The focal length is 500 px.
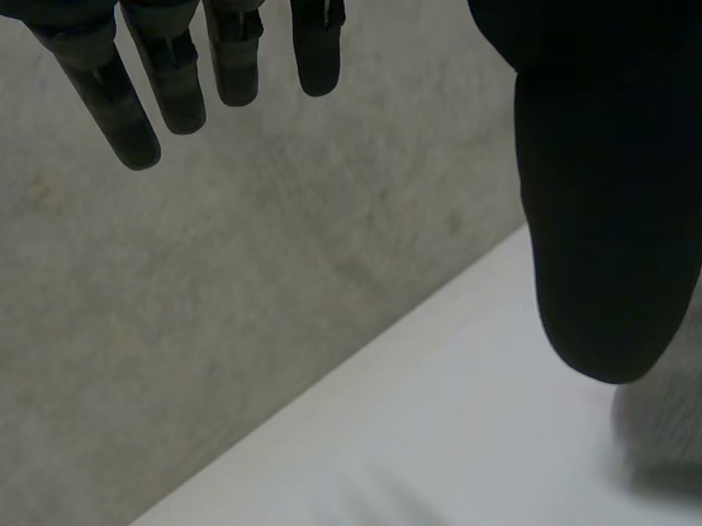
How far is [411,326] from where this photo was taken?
684 mm

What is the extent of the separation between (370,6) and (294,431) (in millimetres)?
605

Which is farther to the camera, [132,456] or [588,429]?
[132,456]

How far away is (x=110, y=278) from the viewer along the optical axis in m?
0.61

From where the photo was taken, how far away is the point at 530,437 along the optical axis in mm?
342

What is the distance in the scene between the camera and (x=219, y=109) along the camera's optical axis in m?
0.66

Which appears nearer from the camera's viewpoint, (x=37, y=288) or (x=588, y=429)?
(x=588, y=429)

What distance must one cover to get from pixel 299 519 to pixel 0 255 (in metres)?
0.47

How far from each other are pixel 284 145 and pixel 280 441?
392 millimetres

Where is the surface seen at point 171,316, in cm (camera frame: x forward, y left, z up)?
(63.7, 23.3, -6.9)

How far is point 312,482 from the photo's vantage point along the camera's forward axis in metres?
0.45

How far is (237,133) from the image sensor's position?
0.67m

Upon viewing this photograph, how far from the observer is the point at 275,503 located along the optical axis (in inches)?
17.95

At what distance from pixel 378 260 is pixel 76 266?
401 mm

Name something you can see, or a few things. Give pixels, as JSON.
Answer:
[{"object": "towel", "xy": [688, 410]}]

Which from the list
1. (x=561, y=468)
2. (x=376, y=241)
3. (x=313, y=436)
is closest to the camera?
(x=561, y=468)

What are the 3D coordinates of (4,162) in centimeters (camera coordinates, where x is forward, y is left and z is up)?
(57.9, 41.4, 12.0)

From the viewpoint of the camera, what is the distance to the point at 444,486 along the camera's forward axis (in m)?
0.35
